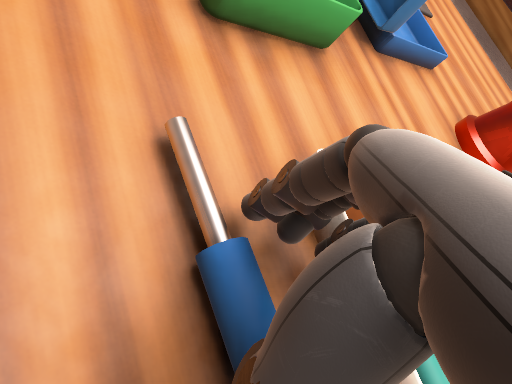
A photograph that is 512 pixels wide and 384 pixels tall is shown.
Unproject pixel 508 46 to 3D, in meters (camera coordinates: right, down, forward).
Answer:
(1.526, -0.879, 2.572)

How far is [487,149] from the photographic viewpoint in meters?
0.465

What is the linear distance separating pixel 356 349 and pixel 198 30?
0.849ft

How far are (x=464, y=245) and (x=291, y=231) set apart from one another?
0.476 feet

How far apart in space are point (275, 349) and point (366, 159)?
0.054 meters

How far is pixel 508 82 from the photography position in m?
2.295

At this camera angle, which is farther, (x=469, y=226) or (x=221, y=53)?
(x=221, y=53)

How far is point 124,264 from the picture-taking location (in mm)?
179

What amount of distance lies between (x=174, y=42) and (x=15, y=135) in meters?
0.126

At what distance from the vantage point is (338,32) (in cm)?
36.9

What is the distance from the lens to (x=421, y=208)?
0.280ft

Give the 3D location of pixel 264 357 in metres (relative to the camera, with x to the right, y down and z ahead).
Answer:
(0.002, 0.039, 0.099)

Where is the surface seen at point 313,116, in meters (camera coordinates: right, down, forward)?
(0.044, -0.058, 0.326)

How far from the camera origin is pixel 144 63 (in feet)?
0.804

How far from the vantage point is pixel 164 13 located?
0.279 m

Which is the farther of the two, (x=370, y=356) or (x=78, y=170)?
(x=78, y=170)

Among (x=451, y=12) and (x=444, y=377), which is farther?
(x=451, y=12)

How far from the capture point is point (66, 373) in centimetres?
14.8

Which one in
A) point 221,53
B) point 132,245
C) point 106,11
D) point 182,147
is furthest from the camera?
point 221,53

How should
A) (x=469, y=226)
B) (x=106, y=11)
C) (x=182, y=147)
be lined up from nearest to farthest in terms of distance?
(x=469, y=226) < (x=182, y=147) < (x=106, y=11)

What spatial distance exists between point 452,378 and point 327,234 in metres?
0.181

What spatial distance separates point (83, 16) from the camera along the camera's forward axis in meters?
0.235

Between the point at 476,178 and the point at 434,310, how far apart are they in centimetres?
2.9
